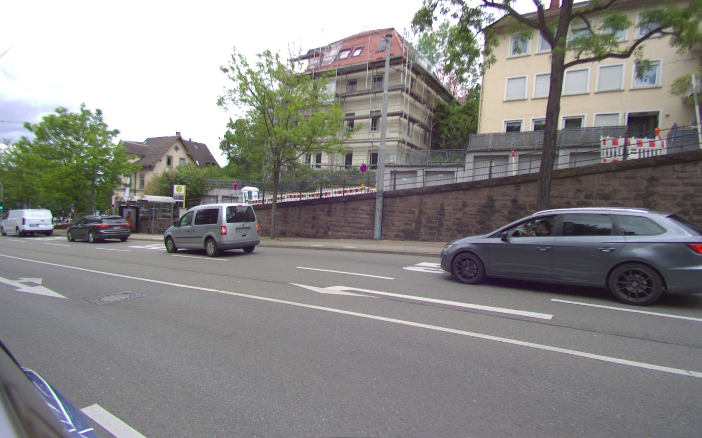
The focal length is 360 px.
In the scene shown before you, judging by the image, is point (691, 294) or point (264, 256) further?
point (264, 256)

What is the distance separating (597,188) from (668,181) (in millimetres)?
1819

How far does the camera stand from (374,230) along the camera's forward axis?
1756cm

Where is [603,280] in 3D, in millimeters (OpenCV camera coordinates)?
(3974, 945, 5631)

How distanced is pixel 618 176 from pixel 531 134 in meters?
10.9

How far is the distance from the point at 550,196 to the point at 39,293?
1317 cm

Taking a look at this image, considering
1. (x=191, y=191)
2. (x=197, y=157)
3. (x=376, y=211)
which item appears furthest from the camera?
(x=197, y=157)

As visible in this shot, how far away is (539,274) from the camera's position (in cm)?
624

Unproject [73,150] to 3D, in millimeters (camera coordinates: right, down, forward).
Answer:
(-22083, -5298, 29590)

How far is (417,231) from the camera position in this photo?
16.4m

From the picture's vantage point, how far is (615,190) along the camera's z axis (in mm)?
12146

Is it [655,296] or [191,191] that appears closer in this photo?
[655,296]

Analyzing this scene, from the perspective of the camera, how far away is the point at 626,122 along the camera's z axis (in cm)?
2197

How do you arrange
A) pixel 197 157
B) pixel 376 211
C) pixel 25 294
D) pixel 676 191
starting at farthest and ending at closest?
pixel 197 157, pixel 376 211, pixel 676 191, pixel 25 294

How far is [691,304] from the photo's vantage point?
5.07 m

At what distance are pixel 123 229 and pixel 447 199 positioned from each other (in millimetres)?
16874

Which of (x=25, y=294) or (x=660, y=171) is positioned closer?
(x=25, y=294)

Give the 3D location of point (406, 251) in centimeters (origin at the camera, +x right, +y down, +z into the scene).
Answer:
(204, 111, 1234)

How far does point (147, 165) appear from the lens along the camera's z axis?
51.9 metres

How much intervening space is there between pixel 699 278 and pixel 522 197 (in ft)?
31.0

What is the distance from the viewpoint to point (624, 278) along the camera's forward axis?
17.9 ft

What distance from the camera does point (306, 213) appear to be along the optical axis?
20.2 m

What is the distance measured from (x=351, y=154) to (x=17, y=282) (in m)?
26.4
